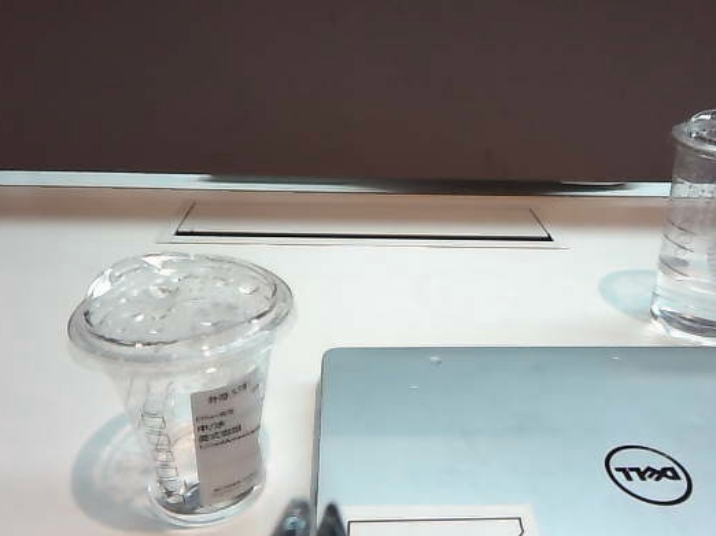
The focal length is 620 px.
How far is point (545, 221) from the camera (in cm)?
67.4
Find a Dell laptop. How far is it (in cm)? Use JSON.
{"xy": [571, 461], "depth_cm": 31.5}
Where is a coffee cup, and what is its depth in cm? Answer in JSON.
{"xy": [187, 383], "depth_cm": 24.8}
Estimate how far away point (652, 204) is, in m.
0.731
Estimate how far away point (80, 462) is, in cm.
33.2
